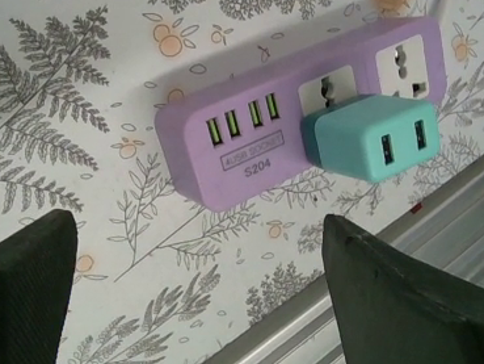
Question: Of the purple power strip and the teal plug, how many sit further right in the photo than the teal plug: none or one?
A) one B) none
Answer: B

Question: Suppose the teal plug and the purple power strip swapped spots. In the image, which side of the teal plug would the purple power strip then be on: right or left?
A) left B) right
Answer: B

